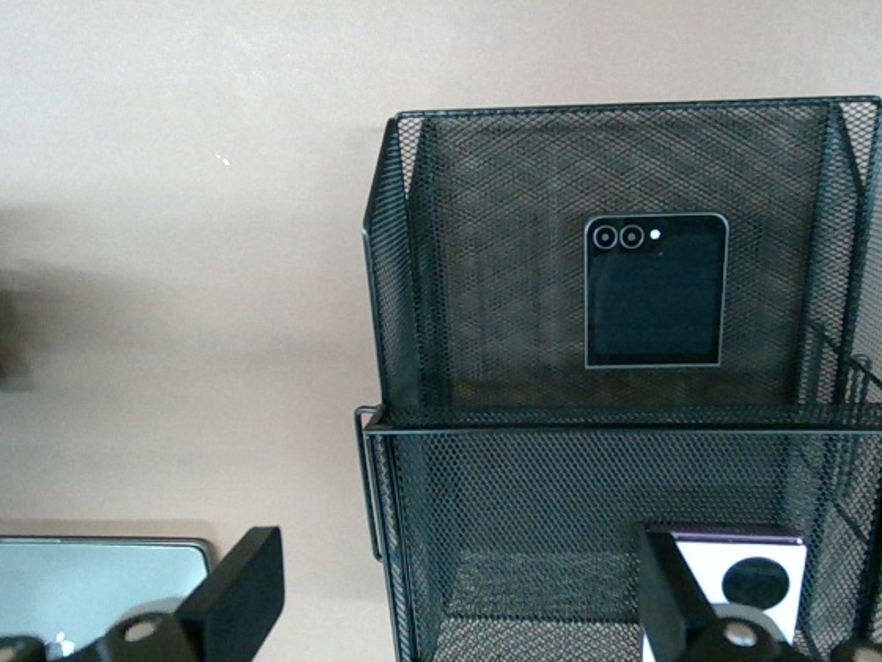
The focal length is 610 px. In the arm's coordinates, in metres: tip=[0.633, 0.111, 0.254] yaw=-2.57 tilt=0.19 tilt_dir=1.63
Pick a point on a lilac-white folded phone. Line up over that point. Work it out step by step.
Lilac-white folded phone: at (739, 574)
Going straight down, the gripper lands at: (522, 308)
Offset right in the picture ≈ 0.114 m
Offset up in the picture ≈ -0.095 m
Picture right, in the arm's axes = (cos(yaw), sin(yaw)) = (cos(-2.57), sin(-2.57)) = (-0.841, -0.541)
Picture up, in the arm's axes = (-sin(yaw), cos(yaw)) = (0.541, -0.841)
Move = offset right × picture right + offset up × picture up = 0.114 × (-0.841, -0.541) + (-0.095) × (0.541, -0.841) = (-0.147, 0.018) m
Goal = tip + move = (0.633, 0.111) + (-0.147, 0.018) = (0.486, 0.129) m
Length of the move = √((-0.147)² + 0.018²) = 0.148 m
Lined up to begin with (within 0.02 m)? 0.148 ≥ 0.02, so no
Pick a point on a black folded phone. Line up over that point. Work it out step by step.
Black folded phone: at (656, 291)
Going straight down, the gripper lands at: (522, 308)
Offset right in the picture ≈ 0.074 m
Offset up in the picture ≈ 0.032 m
Picture right, in the arm's axes = (cos(yaw), sin(yaw)) = (cos(-2.57), sin(-2.57)) = (-0.841, -0.541)
Picture up, in the arm's axes = (-sin(yaw), cos(yaw)) = (0.541, -0.841)
Move = offset right × picture right + offset up × picture up = 0.074 × (-0.841, -0.541) + 0.032 × (0.541, -0.841) = (-0.045, -0.067) m
Goal = tip + move = (0.633, 0.111) + (-0.045, -0.067) = (0.588, 0.044) m
Length of the move = √((-0.045)² + (-0.067)²) = 0.081 m
Lined up to begin with (within 0.02 m)? 0.081 ≥ 0.02, so no
